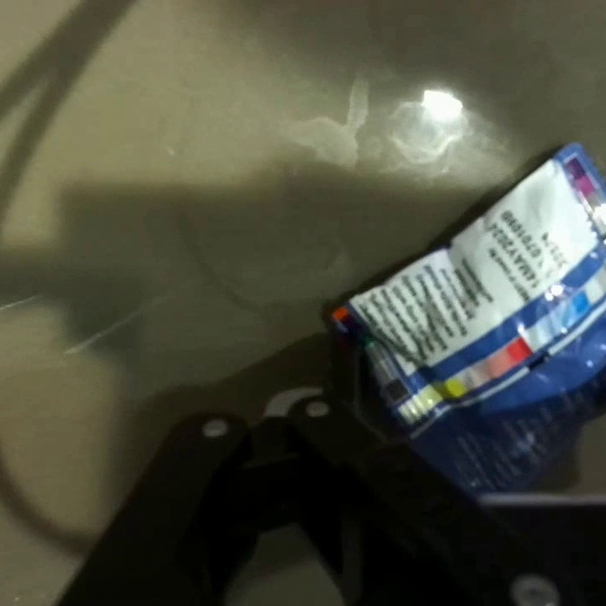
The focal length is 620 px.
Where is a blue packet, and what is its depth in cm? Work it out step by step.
Position in the image: (496, 331)
Opposite edges: (454, 237), (585, 422)
Size in pixels = sqrt((585 - 454)^2 + (422 - 237)^2) = 227 px
Physical size: about 5.9 cm
Distance from the camera = focal length * physical size / size in pixels = 620 * 5.9 / 227 = 16.1 cm
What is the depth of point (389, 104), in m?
0.161
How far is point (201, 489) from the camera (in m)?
0.096
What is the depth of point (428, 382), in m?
0.159
